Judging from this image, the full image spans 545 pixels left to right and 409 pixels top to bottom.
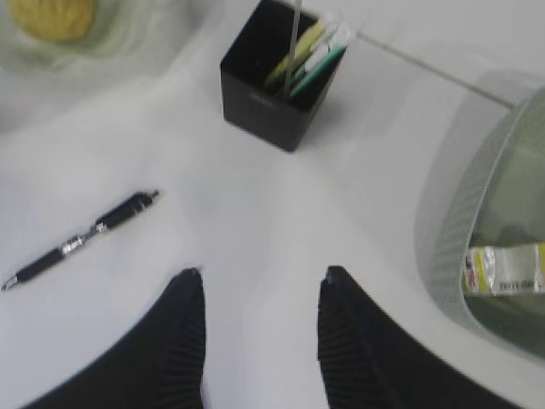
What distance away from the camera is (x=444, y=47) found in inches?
17.92

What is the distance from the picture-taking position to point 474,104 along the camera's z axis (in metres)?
0.442

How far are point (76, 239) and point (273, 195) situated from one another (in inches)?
6.83

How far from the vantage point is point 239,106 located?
14.76 inches

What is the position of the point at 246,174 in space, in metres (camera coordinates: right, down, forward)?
(-0.024, -0.027, 0.417)

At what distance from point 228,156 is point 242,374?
18.6cm

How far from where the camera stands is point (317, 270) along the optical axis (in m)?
0.402

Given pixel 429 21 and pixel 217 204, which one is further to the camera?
pixel 429 21

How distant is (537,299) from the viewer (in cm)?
39.9

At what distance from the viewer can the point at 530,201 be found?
0.421 meters

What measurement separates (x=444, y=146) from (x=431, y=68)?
0.081 m

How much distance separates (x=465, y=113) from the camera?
0.439 m

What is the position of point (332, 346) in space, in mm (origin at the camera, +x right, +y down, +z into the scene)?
(13, 31, 105)

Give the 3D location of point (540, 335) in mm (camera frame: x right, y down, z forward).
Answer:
(221, 107, 393)

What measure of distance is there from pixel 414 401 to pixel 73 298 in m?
0.376

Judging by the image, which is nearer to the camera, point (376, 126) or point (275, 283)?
point (275, 283)

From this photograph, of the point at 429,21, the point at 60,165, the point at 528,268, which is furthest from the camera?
the point at 429,21

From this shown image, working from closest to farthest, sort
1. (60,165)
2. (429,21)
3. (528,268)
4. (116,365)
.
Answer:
1. (116,365)
2. (528,268)
3. (60,165)
4. (429,21)

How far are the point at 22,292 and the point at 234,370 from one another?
0.188 m

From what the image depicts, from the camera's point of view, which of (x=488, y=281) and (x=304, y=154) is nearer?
(x=488, y=281)

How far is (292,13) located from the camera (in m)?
0.346

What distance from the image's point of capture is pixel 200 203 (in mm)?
410

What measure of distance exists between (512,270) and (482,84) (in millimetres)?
182
